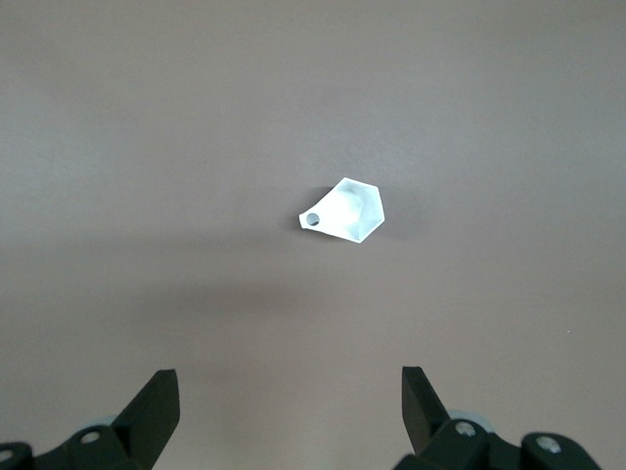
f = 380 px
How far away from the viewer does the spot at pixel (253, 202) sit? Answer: 588 mm
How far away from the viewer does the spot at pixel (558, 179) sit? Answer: 585 mm
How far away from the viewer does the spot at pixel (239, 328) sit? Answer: 612 mm
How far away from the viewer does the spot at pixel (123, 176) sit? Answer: 581 mm
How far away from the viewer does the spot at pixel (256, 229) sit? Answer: 593 mm
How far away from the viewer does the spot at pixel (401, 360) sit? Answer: 621 mm
